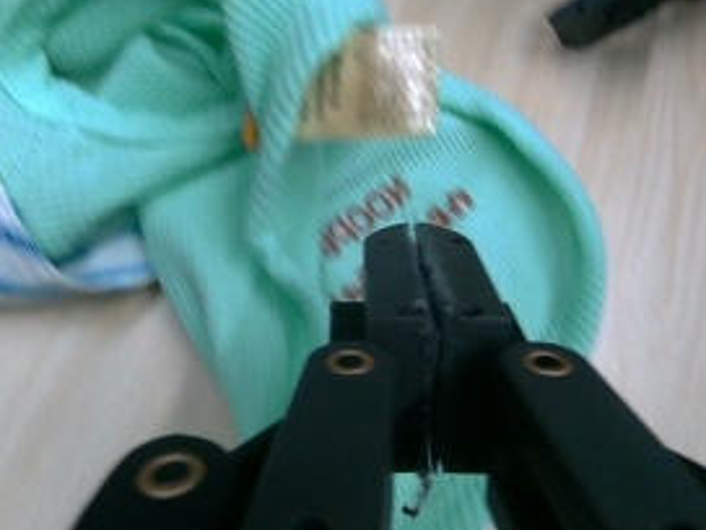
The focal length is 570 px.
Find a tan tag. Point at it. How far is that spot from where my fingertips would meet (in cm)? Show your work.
Where the fingertips would meet: pixel (411, 274), depth ~ 11.4 cm
Tan tag: pixel (372, 100), depth ~ 12.1 cm
Ahead = object depth - fingertip depth = 12.1 - 11.4 = 0.7 cm
Right of the fingertips ~ -0.8 cm
Down from the fingertips ~ -3.7 cm
Total distance = sqrt(ahead**2 + right**2 + down**2) = sqrt(0.7**2 + (-0.8)**2 + (-3.7)**2) = 3.8 cm
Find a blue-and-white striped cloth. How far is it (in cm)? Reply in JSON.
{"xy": [1, 271], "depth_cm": 13.9}
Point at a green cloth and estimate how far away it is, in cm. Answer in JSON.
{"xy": [154, 27], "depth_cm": 16.0}
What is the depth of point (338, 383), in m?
0.067
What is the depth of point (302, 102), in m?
0.126
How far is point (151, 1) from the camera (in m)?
0.157
